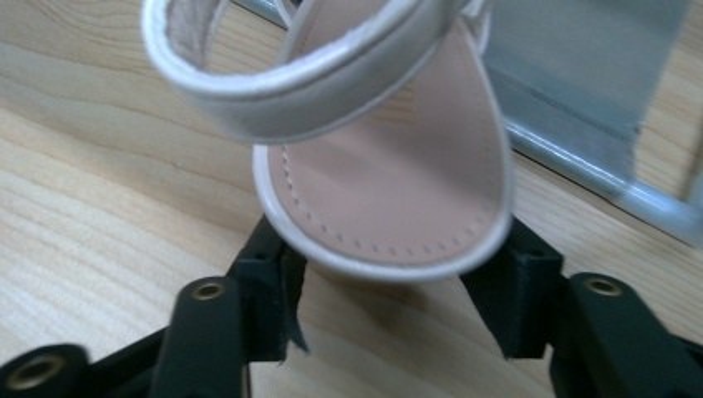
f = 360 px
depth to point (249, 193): 13.1 cm
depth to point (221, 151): 13.5 cm
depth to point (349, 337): 11.9 cm
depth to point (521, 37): 15.5 cm
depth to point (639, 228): 13.4 cm
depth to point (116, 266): 12.2 cm
